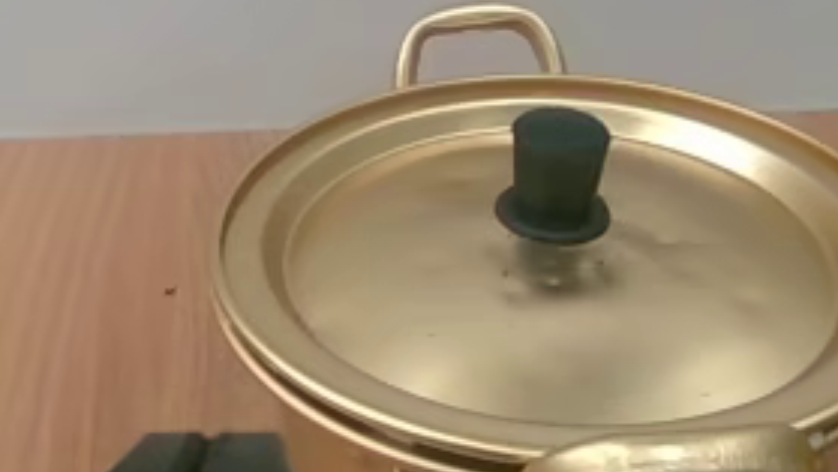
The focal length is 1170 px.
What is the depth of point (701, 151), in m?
0.327
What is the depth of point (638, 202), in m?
0.295
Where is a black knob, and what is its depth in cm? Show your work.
Location: (551, 205)
Edge pixels: (551, 242), (556, 110)
Size in pixels = sqrt((556 - 551)^2 + (242 - 110)^2) = 132 px
Physical size ≈ 3.1 cm
Distance = focal length * physical size / size in pixels = 1170 * 3.1 / 132 = 27.5 cm
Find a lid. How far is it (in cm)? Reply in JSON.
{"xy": [512, 269], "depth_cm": 26.9}
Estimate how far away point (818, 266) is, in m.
0.277
